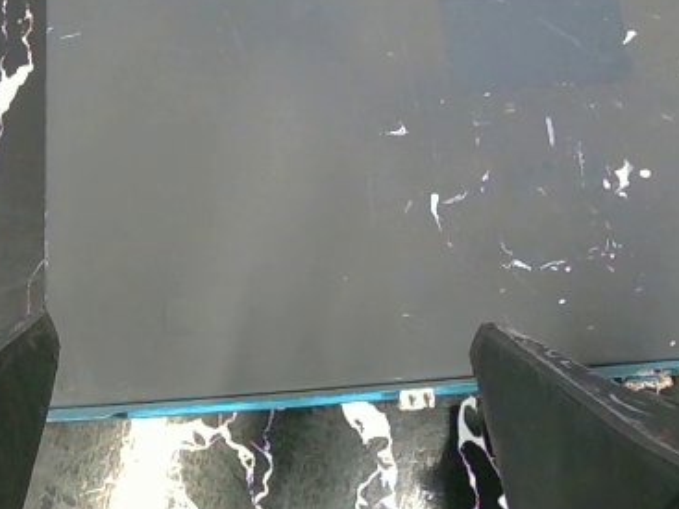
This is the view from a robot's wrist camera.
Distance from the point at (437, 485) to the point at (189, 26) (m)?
~0.231 m.
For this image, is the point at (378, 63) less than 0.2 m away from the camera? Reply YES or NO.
NO.
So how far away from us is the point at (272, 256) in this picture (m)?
~0.296 m.
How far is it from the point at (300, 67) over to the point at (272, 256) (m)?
~0.086 m.
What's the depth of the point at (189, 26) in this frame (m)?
~0.318 m.
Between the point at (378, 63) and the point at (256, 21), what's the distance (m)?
~0.058 m.
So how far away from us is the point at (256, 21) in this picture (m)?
~0.321 m.
